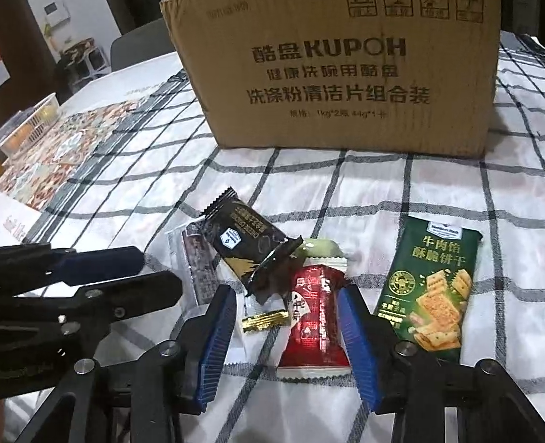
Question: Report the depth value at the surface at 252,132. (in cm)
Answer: roughly 24.5 cm

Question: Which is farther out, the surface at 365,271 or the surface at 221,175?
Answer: the surface at 221,175

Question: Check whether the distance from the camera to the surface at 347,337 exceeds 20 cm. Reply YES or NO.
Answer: NO

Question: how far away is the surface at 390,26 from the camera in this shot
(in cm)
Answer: roughly 13.6 cm

